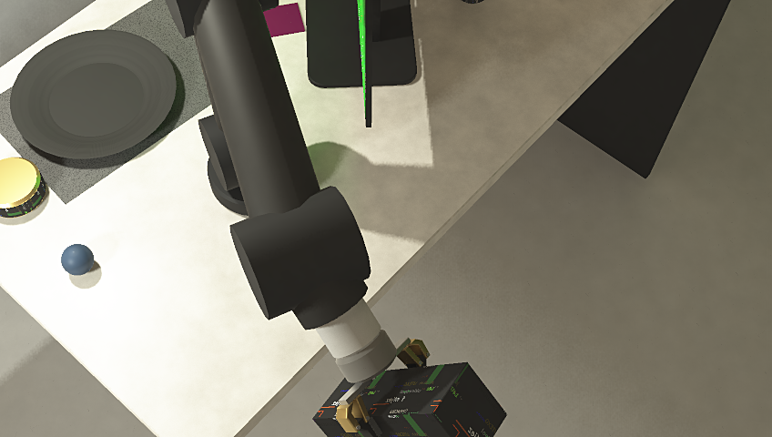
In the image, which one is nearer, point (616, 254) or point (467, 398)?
point (467, 398)

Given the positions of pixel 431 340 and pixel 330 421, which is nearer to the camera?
pixel 330 421

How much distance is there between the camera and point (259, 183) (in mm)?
970

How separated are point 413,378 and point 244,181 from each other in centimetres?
27.2

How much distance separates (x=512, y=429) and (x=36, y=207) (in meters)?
1.22

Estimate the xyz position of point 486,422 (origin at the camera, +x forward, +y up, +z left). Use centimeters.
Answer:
(95.9, -20.6, -10.1)

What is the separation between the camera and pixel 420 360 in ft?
3.42

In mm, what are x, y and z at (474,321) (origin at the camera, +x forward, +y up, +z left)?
(2277, -247, -212)

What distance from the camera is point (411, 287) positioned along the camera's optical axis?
91.37 inches

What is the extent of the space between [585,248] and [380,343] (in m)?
1.49

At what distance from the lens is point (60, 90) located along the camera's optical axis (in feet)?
4.75

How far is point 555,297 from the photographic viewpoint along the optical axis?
7.593 ft

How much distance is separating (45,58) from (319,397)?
103.4 centimetres

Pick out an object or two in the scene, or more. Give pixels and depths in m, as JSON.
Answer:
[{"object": "plate", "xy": [93, 94], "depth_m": 1.447}, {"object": "box", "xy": [421, 403], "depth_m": 0.947}]

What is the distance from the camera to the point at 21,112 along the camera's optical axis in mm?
1410

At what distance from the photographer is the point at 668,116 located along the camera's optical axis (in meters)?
2.27

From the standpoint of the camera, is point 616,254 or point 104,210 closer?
point 104,210

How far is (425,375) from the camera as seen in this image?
0.99 metres
